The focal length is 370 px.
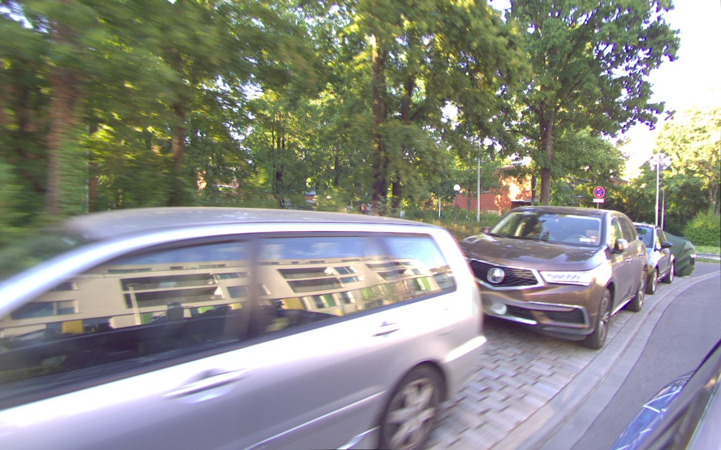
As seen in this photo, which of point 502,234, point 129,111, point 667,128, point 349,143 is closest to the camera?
point 129,111

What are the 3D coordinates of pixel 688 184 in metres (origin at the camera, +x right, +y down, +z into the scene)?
(25.56, -2.69, 28.67)

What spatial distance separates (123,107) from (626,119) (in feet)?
52.7

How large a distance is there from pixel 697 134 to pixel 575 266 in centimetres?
3480

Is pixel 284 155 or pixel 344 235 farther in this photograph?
pixel 284 155

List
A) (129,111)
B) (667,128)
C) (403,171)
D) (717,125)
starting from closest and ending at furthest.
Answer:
(129,111), (403,171), (717,125), (667,128)

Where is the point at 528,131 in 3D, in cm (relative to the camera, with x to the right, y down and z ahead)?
(691, -344, 1489)

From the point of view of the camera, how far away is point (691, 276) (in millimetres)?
10624

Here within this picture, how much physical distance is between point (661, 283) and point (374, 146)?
7.90m

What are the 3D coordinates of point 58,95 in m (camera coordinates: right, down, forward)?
(-3.37, -1.37, 4.24)

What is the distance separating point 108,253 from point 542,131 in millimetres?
15921

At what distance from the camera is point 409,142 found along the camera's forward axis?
299 inches

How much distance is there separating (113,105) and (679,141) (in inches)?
1604

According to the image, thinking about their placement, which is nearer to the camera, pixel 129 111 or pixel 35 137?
pixel 129 111

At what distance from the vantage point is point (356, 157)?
14147 millimetres

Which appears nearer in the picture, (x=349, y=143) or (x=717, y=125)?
(x=349, y=143)

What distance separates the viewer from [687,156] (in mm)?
30450

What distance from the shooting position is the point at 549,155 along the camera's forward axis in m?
13.7

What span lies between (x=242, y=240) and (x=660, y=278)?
9.80m

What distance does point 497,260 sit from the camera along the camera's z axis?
4.49 metres

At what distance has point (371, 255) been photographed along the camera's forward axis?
3.27m

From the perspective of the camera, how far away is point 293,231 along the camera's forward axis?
184cm

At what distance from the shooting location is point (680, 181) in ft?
91.8
